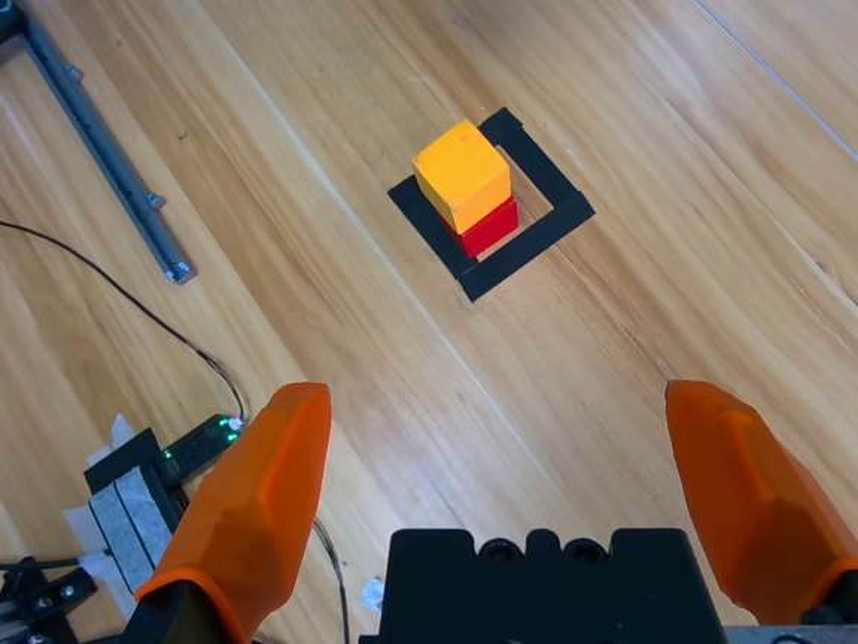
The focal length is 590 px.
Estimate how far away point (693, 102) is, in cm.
39.5
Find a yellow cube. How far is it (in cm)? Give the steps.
Position in the image: (462, 172)
Edge pixels: (435, 140), (492, 211)
Size in the image = sqrt((492 - 435)^2 + (211 - 140)^2) = 91 px
Physical size: about 5.1 cm
Depth = focal length * physical size / size in the image = 590 * 5.1 / 91 = 33.1 cm
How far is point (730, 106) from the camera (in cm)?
39.1
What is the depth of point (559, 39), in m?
0.414
